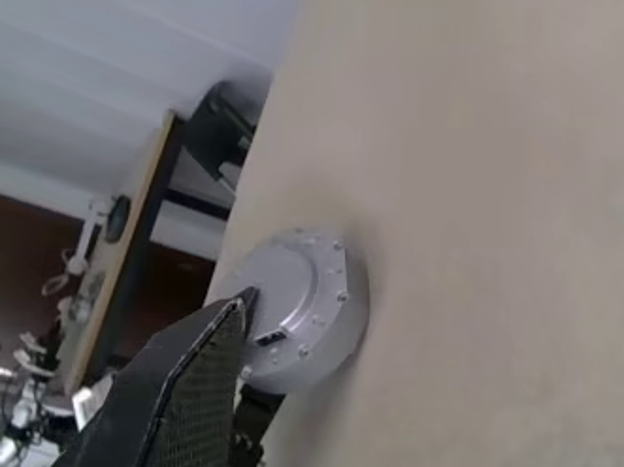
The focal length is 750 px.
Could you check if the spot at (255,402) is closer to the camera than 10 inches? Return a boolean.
false

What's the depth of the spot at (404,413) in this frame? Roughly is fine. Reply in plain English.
The estimated depth of the spot at (404,413) from the camera is 13 inches.

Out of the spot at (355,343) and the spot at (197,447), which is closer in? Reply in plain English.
Measured from the camera, the closer of the spot at (355,343) and the spot at (197,447) is the spot at (197,447).

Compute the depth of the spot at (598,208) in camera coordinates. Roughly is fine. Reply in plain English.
The camera sees the spot at (598,208) at a depth of 10 inches.

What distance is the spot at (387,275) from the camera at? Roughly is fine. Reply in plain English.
The camera sees the spot at (387,275) at a depth of 15 inches.

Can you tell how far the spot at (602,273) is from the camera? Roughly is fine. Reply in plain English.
Relative to the camera, the spot at (602,273) sits at a depth of 9 inches.

